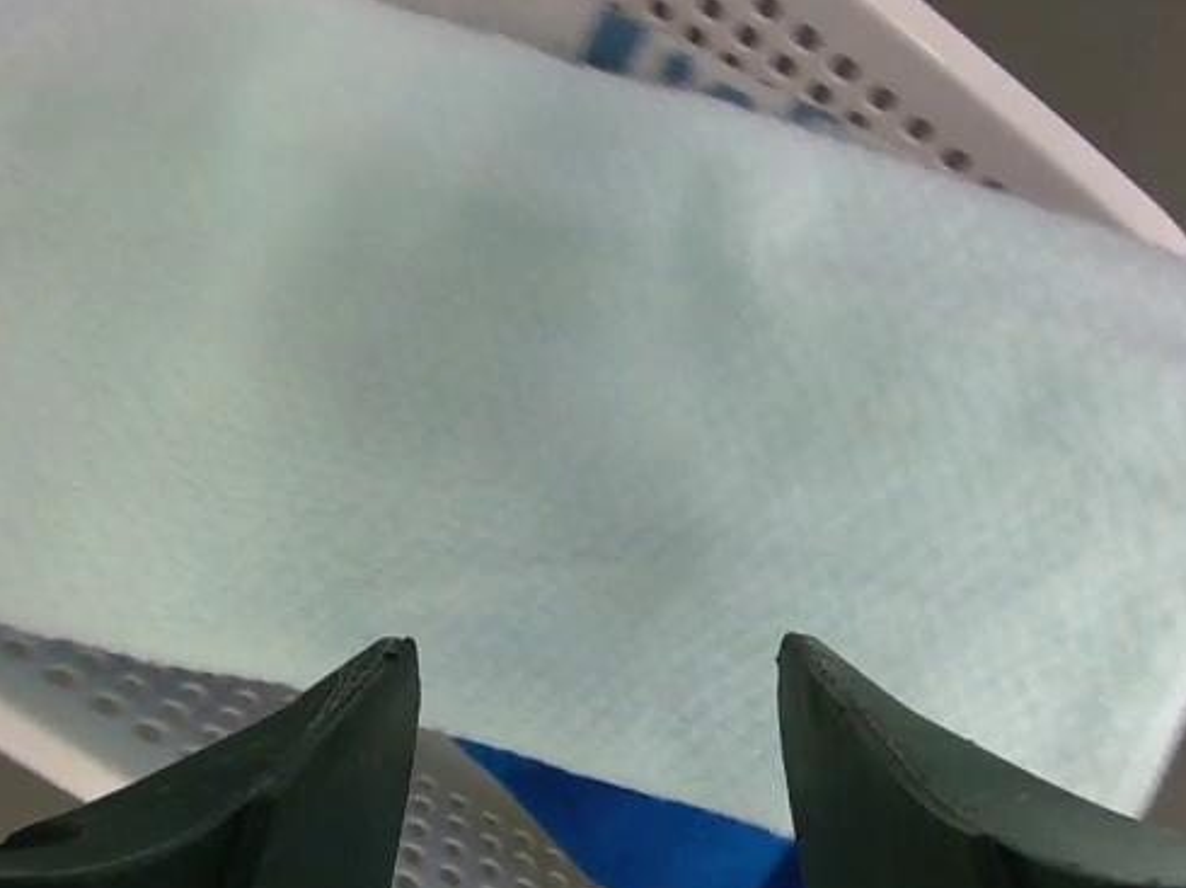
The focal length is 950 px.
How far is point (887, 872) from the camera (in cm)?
9.3
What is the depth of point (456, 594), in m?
0.19
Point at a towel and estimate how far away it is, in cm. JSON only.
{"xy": [589, 381], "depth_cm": 18.8}
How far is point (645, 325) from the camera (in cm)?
18.5
